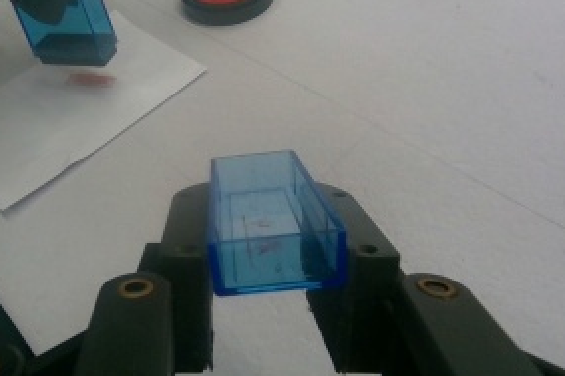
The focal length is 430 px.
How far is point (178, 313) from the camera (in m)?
0.08
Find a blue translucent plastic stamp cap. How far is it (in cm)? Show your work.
Position in the image: (76, 40)
Edges: (26, 32), (102, 2)
Apparent size = sqrt((102 - 26)^2 + (32 - 2)^2) = 82 px
Physical size ≈ 4.9 cm
Distance = focal length * physical size / apparent size = 430 * 4.9 / 82 = 25.7 cm
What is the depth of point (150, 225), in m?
0.22
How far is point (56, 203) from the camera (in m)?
0.23
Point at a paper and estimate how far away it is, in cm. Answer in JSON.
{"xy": [58, 112], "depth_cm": 27.4}
